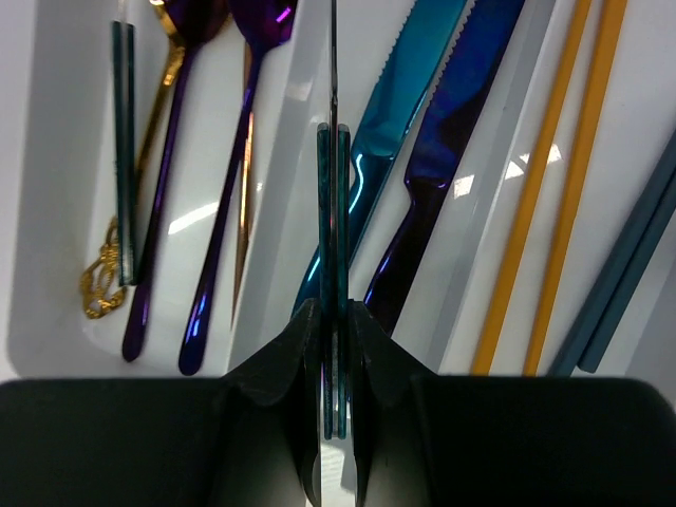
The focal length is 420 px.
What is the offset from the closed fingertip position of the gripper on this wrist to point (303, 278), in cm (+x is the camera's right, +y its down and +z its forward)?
(-1.4, -0.9, 3.8)

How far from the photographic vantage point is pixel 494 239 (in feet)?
0.560

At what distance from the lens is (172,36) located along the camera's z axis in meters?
0.175

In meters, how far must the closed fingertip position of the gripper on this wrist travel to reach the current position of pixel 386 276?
0.039

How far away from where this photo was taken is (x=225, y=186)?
186 millimetres

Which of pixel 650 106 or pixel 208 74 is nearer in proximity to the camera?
pixel 650 106

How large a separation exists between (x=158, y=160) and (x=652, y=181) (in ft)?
0.670

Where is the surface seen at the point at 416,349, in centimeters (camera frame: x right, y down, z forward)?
(3.7, 4.3, 18.4)

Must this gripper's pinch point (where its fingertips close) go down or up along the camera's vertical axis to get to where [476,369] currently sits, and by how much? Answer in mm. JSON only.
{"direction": "down", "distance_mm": 30}

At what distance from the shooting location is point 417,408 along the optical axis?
0.039 metres

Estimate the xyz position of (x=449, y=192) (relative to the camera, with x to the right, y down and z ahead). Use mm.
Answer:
(47, -24, 171)

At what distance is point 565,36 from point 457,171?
6.2 cm

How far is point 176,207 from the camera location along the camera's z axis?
0.194 m

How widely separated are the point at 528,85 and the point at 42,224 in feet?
0.686

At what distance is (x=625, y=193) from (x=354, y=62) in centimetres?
11.8

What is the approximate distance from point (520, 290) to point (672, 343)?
6.2 centimetres

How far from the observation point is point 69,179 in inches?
7.27

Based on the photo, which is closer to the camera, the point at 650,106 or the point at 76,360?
the point at 650,106

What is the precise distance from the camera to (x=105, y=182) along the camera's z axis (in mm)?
198

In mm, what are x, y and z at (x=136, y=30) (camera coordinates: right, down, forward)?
(-88, -99, 183)

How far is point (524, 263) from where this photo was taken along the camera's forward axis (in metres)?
0.170

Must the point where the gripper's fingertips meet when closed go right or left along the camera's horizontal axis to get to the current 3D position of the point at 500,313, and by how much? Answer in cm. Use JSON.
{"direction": "right", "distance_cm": 7.0}

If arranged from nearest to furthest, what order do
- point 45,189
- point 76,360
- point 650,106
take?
point 650,106 → point 45,189 → point 76,360

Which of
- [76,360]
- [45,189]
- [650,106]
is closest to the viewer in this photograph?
[650,106]

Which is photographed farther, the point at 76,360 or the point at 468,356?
the point at 76,360

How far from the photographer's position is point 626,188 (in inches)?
6.24

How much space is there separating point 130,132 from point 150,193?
0.028 meters
